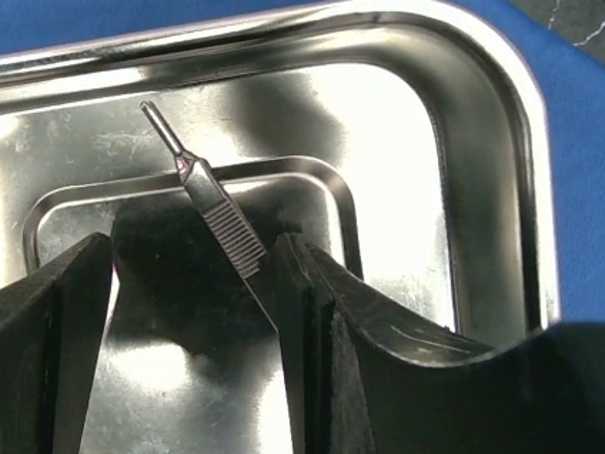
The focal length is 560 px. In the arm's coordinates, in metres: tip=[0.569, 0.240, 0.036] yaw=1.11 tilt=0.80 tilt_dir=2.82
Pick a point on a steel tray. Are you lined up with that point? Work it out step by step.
Steel tray: at (374, 123)
Where the gripper would land, going straight down: (195, 237)
Gap right in the image ≈ 0.047 m
Gap up in the image ≈ 0.031 m
Image right, in the arm's axes = (cos(yaw), sin(yaw)) = (cos(1.11), sin(1.11)) = (0.445, 0.896)
Image up, in the arm's axes = (-sin(yaw), cos(yaw)) = (-0.896, 0.445)
Move = gap right × image right + gap up × image up = 0.047 × (0.445, 0.896) + 0.031 × (-0.896, 0.445) = (-0.007, 0.056) m
Goal = tip + move = (0.569, 0.240) + (-0.007, 0.056) = (0.562, 0.296) m
Length of the move = √((-0.007)² + 0.056²) = 0.056 m
Lined up (within 0.02 m)? 0.056 ≥ 0.02, so no
